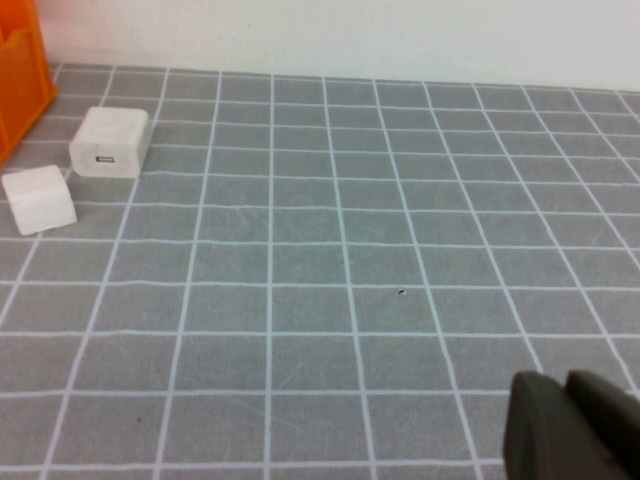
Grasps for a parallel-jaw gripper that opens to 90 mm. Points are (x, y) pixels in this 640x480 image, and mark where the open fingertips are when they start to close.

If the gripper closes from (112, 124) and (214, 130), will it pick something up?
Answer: No

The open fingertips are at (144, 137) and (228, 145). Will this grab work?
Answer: No

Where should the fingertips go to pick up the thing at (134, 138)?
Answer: [[60, 147], [170, 153]]

